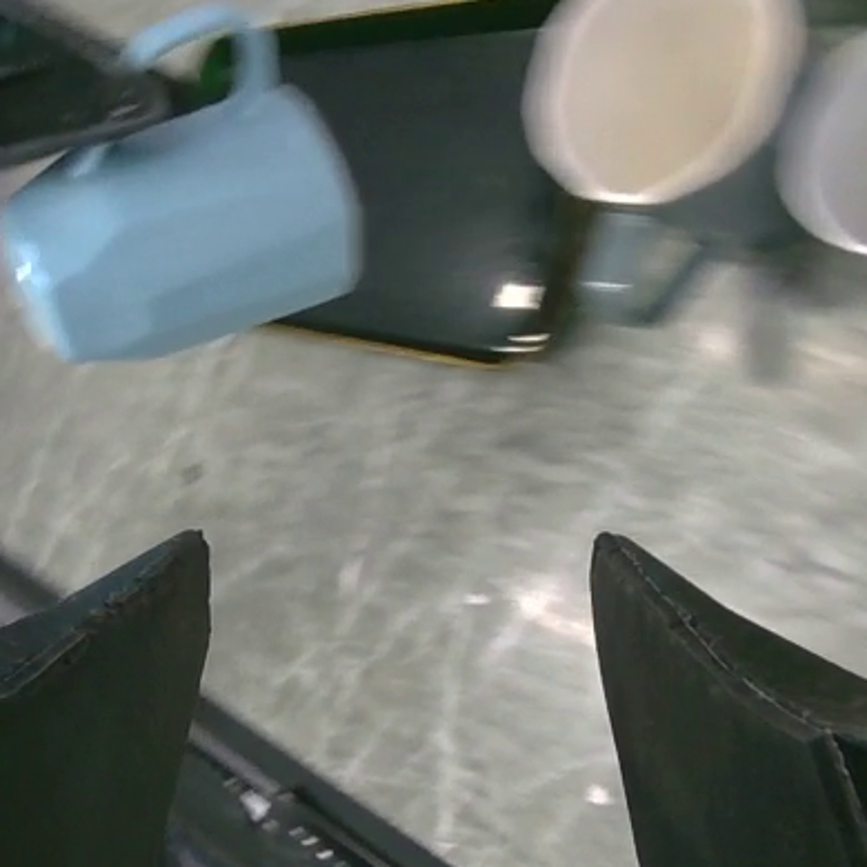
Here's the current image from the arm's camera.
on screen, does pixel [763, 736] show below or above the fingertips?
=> below
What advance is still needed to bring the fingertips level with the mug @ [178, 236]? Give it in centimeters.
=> about 15.5 centimeters
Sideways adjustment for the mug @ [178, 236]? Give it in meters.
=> left by 0.079 meters
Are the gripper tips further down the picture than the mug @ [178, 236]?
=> yes
